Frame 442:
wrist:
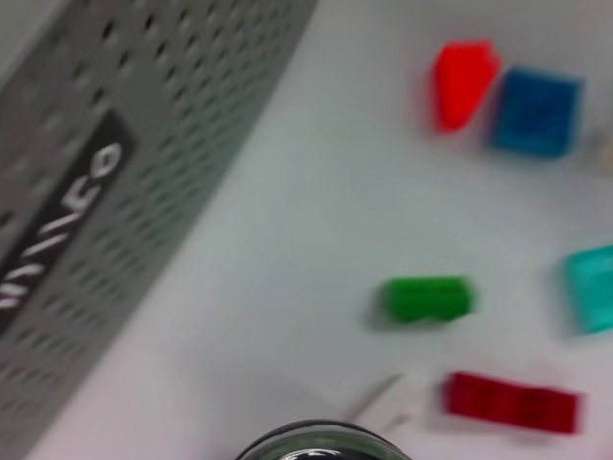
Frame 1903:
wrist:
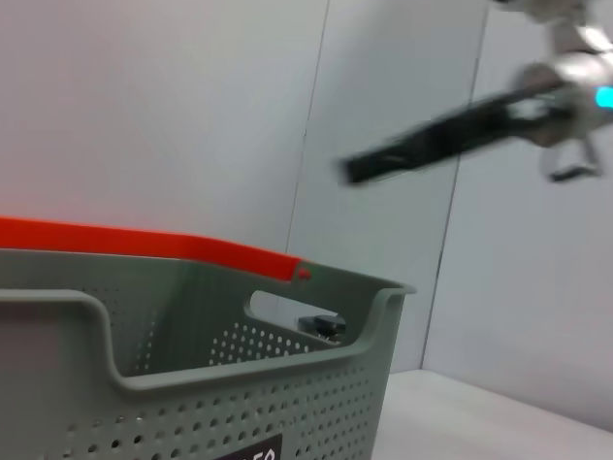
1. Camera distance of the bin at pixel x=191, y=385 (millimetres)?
261
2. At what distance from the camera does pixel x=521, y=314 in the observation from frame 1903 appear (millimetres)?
924
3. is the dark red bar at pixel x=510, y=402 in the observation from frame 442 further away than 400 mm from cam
no
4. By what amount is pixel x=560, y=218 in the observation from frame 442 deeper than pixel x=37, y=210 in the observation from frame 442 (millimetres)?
133
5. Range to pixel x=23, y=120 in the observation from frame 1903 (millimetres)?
456
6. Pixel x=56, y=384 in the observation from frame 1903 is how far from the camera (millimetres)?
218
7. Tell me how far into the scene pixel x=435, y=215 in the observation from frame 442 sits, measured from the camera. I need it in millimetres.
259
